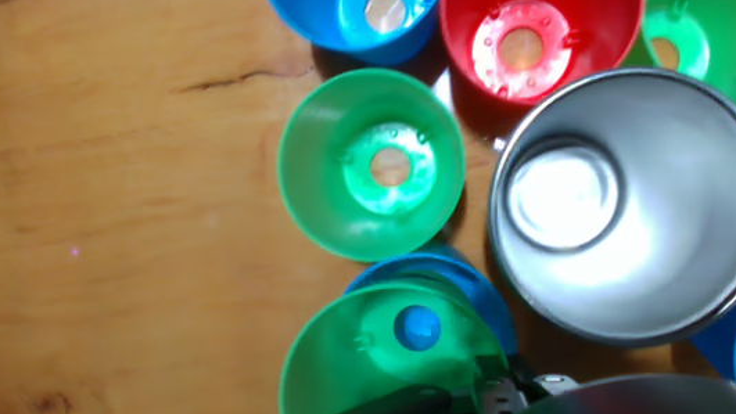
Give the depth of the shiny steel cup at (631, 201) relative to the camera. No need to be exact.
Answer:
Around 32 centimeters.
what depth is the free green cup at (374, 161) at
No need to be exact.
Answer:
It's roughly 34 centimeters from the lens.
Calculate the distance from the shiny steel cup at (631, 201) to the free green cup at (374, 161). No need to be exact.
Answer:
14 centimeters or so.
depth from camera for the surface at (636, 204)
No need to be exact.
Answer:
Maybe 31 centimeters.
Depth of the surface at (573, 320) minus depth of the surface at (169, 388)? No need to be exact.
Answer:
Depth difference is -15 centimeters.
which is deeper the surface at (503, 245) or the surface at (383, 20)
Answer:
The surface at (383, 20) is further.
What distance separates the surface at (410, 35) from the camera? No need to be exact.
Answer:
Close to 26 centimeters.
